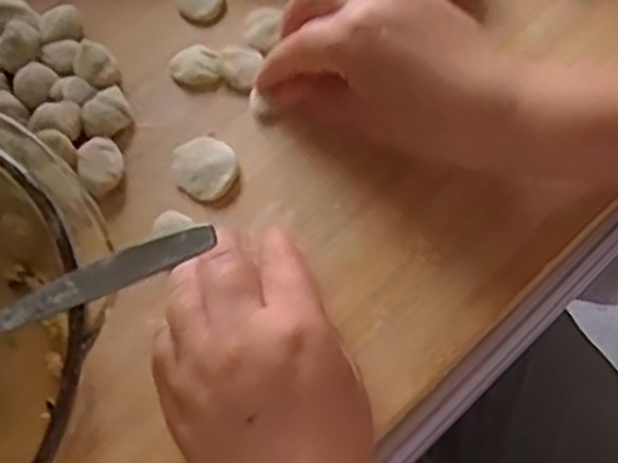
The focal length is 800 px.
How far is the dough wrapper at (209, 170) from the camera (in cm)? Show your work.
Opposite edges: (205, 135), (205, 204)
Real size ≈ 3.3 cm
Size in pixels = 204 − 135 = 69 px
Distance = focal length × real size / size in pixels = 800 × 3.3 / 69 = 38.3 cm
